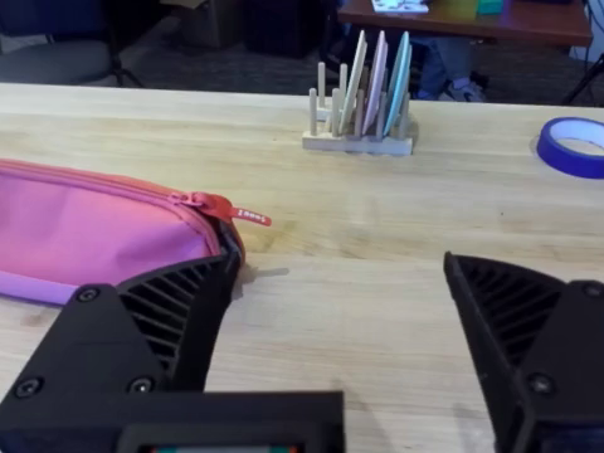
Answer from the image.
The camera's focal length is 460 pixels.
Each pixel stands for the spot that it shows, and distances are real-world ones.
how far away is the point at 529,84 from the point at 415,178 Answer: About 242.1 cm.
The point at 66,266 or the point at 466,103: which one is farther away from the camera? Answer: The point at 466,103.
What depth would a depth sensor at the camera report for the point at 529,84? Answer: About 248.1 cm.
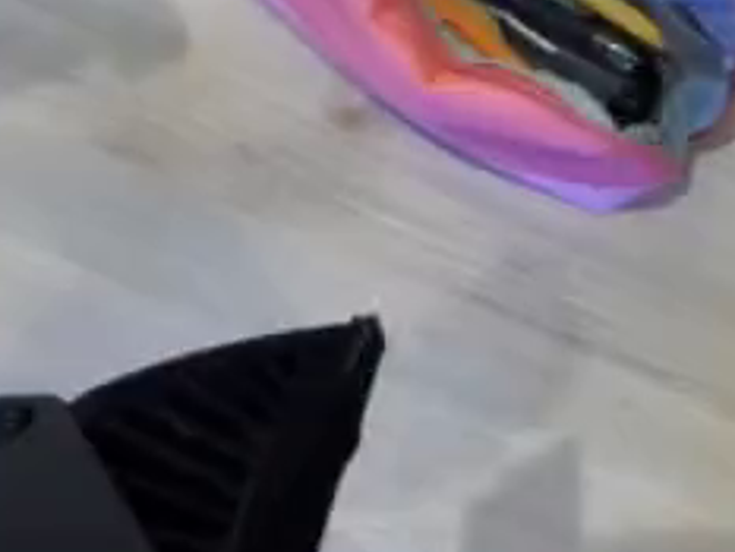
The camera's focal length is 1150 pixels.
how far away is the point at 676,436 from the point at 339,193 Answer: About 16.8 cm.
What depth would a depth sensor at the camera report for the point at 272,266? Answer: About 48.1 cm.
